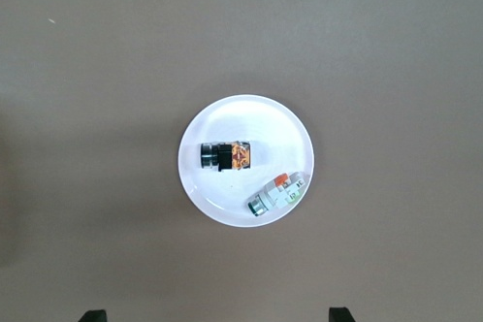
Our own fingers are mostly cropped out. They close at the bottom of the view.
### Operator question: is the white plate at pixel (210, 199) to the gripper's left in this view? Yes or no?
yes

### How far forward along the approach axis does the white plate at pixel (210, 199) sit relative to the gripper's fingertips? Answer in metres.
0.377

